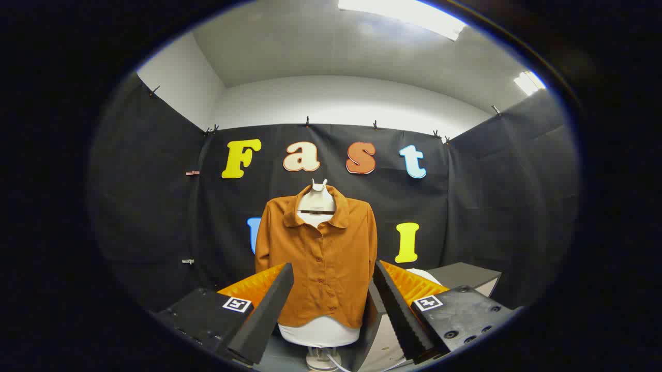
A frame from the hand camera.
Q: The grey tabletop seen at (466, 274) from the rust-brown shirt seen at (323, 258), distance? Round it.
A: 0.63 meters.
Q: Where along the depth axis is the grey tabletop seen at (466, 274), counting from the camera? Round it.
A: 0.48 meters.
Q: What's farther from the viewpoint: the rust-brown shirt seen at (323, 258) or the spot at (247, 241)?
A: The spot at (247, 241).
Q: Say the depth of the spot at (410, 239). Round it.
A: 1.02 meters.
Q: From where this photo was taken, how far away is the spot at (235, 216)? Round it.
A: 0.95 meters.
